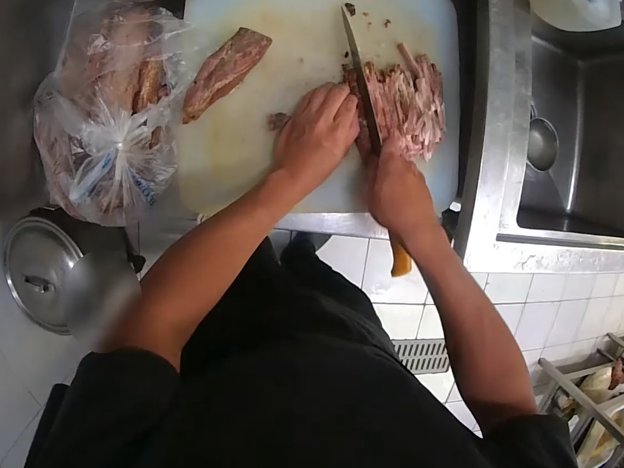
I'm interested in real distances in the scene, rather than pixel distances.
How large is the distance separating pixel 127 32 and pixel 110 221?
23.9 centimetres

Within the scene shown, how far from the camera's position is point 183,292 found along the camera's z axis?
287 mm

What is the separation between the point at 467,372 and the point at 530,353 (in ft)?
5.573

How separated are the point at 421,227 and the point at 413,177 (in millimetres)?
66

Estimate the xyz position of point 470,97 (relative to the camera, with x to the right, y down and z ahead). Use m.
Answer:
(0.226, -0.190, 0.419)

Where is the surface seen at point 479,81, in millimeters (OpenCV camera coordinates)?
(230, -205, 394)

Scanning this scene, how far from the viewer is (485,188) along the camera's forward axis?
0.412m

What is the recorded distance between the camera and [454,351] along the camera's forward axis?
0.335m

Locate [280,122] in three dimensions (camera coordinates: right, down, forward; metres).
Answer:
(-0.040, -0.143, 0.423)

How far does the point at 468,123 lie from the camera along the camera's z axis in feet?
1.406

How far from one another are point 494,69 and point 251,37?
0.315m

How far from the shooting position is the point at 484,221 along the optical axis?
16.71 inches

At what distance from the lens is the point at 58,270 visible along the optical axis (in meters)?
0.771

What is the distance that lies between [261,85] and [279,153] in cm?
9.7

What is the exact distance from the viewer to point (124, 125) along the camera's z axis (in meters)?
0.337

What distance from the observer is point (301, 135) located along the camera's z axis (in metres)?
0.381

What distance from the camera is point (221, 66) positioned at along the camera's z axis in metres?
0.364
